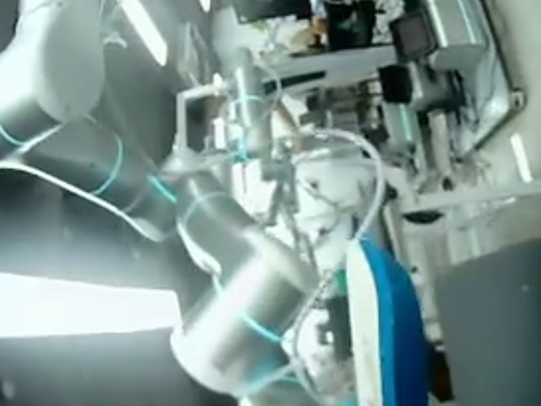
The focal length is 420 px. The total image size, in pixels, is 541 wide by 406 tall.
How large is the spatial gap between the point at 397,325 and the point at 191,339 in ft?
1.253

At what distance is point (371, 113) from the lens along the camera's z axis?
151.80 inches

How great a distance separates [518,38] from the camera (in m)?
1.431

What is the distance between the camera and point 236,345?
16.44 inches

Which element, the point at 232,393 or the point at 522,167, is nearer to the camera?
the point at 232,393

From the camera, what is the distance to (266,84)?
6.395ft

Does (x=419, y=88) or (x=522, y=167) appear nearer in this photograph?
(x=522, y=167)

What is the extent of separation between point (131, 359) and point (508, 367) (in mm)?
3852

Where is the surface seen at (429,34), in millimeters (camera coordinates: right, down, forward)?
(636, -769, 1657)

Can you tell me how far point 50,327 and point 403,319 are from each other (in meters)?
2.352

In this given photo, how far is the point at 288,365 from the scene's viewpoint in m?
0.442

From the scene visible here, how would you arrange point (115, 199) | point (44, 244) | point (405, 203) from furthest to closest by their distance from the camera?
point (44, 244), point (405, 203), point (115, 199)

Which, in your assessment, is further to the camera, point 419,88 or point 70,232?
point 70,232

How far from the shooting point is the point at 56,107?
1.257ft

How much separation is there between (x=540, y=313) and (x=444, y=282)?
306 millimetres

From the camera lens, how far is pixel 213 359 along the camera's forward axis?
1.372 feet

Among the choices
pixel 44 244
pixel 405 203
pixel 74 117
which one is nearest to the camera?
pixel 74 117

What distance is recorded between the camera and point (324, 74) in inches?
83.03

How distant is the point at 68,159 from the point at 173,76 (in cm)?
522.4

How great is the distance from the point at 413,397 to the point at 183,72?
565.9 cm

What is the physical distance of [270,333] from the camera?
422 mm

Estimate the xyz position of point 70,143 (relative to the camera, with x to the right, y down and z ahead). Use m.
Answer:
(-0.261, -0.084, 0.491)

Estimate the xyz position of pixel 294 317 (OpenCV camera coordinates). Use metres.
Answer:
(0.023, 0.119, 0.425)
